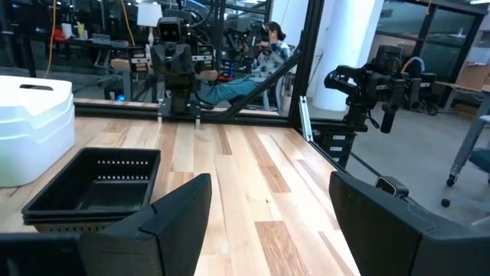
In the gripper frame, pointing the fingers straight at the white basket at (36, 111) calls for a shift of 0.319 metres left and 0.027 metres down.
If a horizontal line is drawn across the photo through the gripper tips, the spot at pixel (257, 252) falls below it.
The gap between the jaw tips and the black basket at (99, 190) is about 0.365 metres.
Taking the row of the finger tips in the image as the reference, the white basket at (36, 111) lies above it.
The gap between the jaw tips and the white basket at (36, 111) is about 0.408 metres.
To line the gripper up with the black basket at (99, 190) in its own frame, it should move 0.239 metres left and 0.147 metres down.
